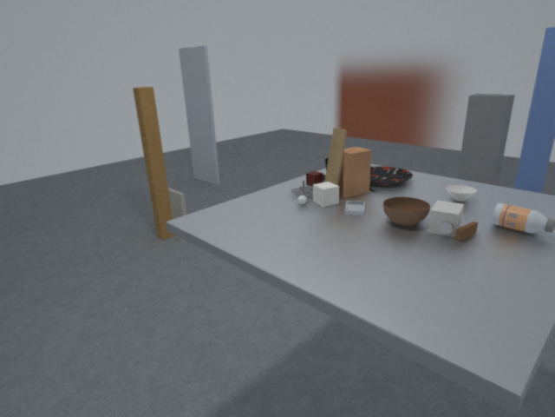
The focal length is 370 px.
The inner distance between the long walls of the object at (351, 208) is 0.047 meters.
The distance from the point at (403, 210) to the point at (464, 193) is 0.248 meters.
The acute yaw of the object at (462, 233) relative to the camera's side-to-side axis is 34 deg.
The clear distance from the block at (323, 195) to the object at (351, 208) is 0.023 meters.
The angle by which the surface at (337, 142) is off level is 80 deg.
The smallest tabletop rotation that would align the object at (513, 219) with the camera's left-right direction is 47 deg.
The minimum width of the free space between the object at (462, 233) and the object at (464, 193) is 0.197 meters.
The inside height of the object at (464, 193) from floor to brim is 0.029 meters.
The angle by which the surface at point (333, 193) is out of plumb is 0 deg.
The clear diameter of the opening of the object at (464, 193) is 0.078 meters.
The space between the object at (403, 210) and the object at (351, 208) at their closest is 0.054 meters.
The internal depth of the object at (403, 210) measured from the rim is 0.043 meters.
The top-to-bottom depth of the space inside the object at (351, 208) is 0.010 meters.
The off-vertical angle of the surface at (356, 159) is 0 deg.
